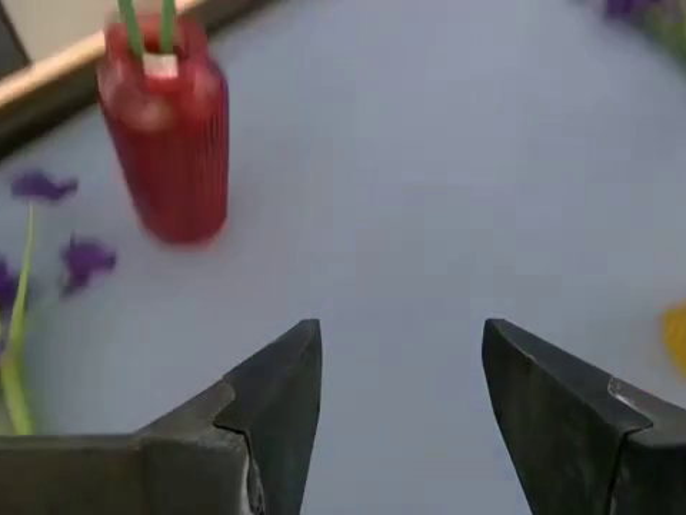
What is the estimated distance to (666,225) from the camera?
398 millimetres

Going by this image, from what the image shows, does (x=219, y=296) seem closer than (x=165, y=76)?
No

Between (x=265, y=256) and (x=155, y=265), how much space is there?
0.07 meters

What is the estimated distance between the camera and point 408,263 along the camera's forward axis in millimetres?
320

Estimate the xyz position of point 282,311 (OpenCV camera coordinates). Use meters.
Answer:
(-0.037, 0.033, 0.286)

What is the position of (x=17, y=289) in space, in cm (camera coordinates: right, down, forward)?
(-17.3, 1.7, 25.0)

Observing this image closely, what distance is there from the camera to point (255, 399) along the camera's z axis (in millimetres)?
68

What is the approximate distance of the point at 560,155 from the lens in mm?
400

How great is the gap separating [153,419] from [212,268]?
0.09 m

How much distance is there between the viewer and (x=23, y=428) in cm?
21.8

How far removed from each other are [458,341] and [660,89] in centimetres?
38.8

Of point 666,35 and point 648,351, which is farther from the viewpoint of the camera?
point 666,35

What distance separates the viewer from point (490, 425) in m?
0.29

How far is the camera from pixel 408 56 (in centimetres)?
40.1

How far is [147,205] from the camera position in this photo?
227 millimetres

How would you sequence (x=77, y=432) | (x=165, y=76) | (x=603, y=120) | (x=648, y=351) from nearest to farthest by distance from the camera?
1. (x=165, y=76)
2. (x=77, y=432)
3. (x=648, y=351)
4. (x=603, y=120)

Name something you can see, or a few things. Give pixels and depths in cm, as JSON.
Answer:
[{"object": "red vase", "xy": [166, 138], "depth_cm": 18.7}]

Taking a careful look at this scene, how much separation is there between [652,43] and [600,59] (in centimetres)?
9.0
